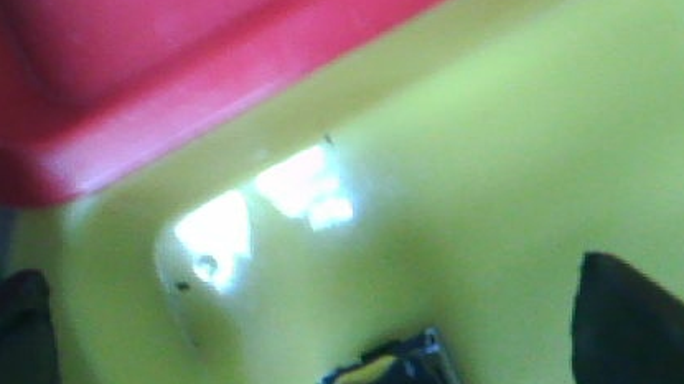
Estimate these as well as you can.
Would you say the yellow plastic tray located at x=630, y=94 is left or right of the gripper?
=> Right.
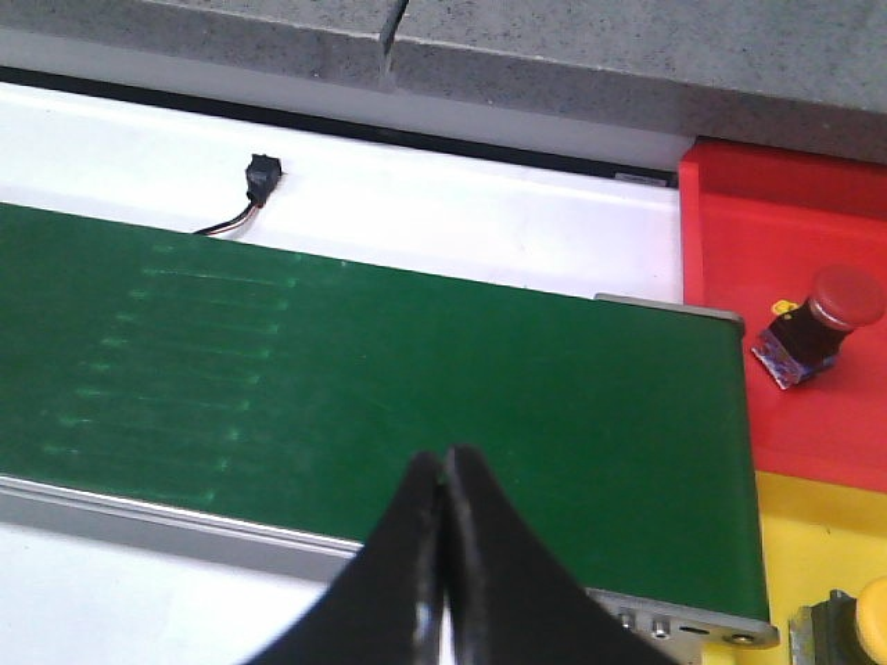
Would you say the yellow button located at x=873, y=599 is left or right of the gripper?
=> Right.
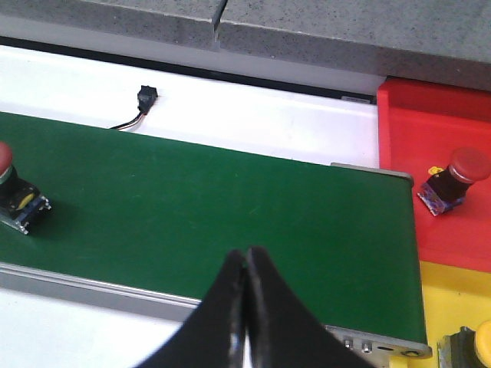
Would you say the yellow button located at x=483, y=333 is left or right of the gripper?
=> Right.
